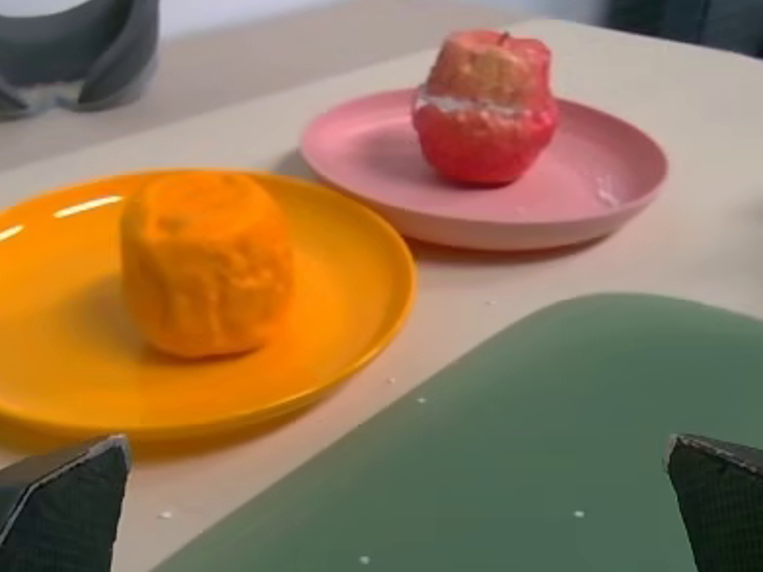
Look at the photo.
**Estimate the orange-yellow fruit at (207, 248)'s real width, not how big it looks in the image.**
2.3 inches

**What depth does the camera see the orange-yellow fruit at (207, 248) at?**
10.0 inches

